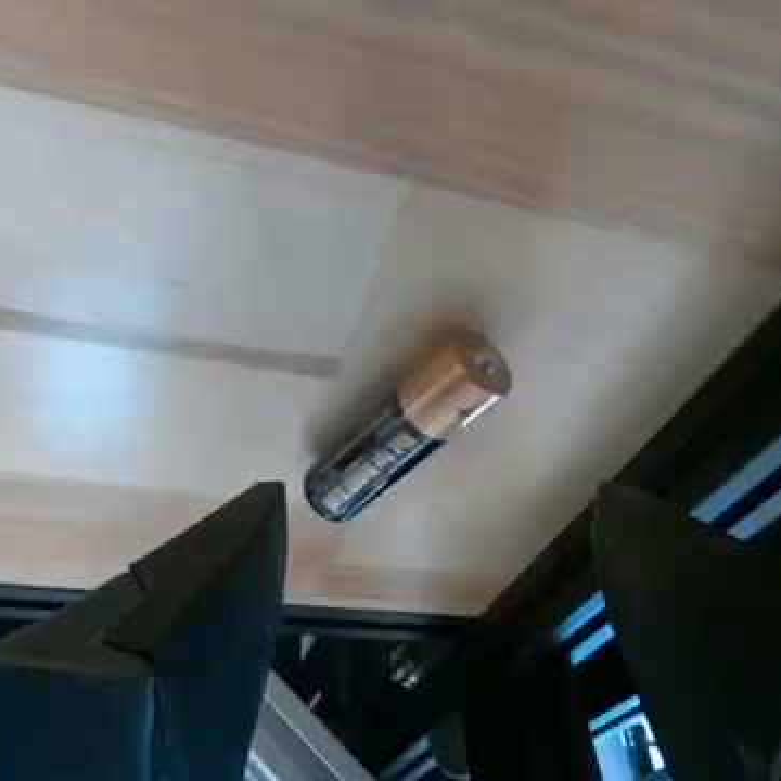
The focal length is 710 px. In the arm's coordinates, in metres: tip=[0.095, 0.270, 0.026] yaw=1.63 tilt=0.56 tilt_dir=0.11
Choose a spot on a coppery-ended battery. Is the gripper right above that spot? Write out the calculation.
Coppery-ended battery: at (456, 382)
Spot straight below the gripper: (431, 392)
Offset right in the image ≈ 0.004 m
Offset up in the image ≈ 0.002 m
Image right, in the arm's axes = (cos(yaw), sin(yaw)) = (cos(1.63), sin(1.63)) = (-0.059, 0.998)
Image up, in the arm's axes = (-sin(yaw), cos(yaw)) = (-0.998, -0.059)
Move = offset right * image right + offset up * image up = 0.004 * (-0.059, 0.998) + 0.002 * (-0.998, -0.059) = (-0.002, 0.004) m
New position = tip + move = (0.095, 0.270) + (-0.002, 0.004) = (0.093, 0.274) m
Length of the move = sqrt((-0.002)^2 + 0.004^2) = 0.004 m
Lined up (within 0.02 m)? 0.004 < 0.02, so yes
